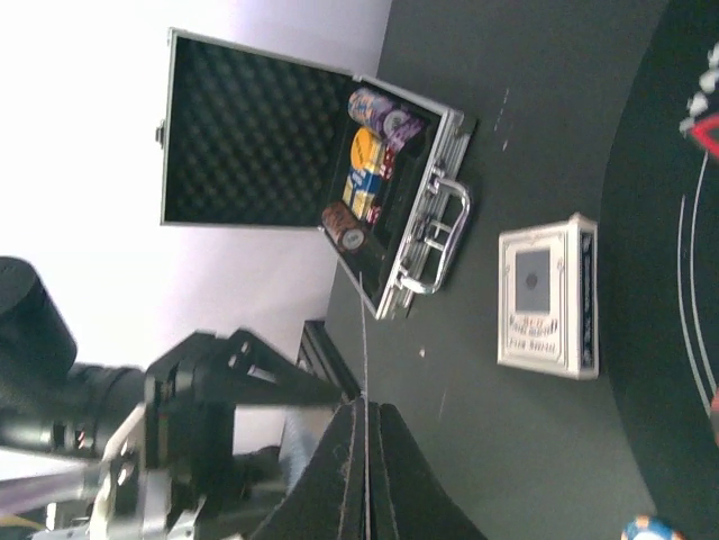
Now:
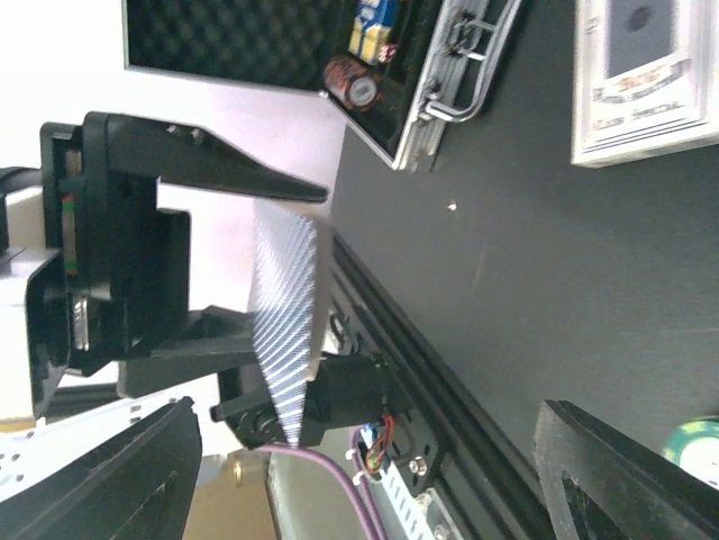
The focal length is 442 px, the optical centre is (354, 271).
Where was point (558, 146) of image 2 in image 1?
[492, 335]
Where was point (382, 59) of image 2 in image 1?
[368, 218]
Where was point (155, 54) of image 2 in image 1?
[185, 210]
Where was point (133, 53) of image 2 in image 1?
[168, 212]
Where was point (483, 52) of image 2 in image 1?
[442, 244]
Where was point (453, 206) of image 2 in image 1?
[422, 352]
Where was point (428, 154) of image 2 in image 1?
[403, 307]
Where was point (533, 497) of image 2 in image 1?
out of view
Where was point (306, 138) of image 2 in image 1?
[305, 254]
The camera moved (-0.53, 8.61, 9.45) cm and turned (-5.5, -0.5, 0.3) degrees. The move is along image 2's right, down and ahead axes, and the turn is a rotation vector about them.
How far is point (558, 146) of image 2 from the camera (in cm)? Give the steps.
Same point in image 1: (492, 335)
Lens distortion: small
Corrected for the turn = (492, 335) rotated by (5.5, 0.5, -0.3) degrees = (495, 292)
Disparity in y = 292 - 146 = 146 px
Pixels from centre = 292 - 271 = 21 px
Depth = (focal length * move down - pixels from centre * move ahead) / disparity = (442 * 8.61 - 21 * 9.45) / 146 = (3805.62 - 198.45) / 146 = 3607.17 / 146 = 24.7 cm
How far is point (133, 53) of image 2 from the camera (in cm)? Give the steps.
Same point in image 1: (168, 212)
Lens distortion: small
Corrected for the turn = (168, 212) rotated by (5.5, 0.5, -0.3) degrees = (169, 169)
Disparity in y = 169 - 53 = 116 px
Pixels from centre = 169 - 271 = -102 px
Depth = (focal length * move down - pixels from centre * move ahead) / disparity = (442 * 8.61 - (-102) * 9.45) / 116 = (3805.62 - (-963.9)) / 116 = 4769.52 / 116 = 41.1 cm
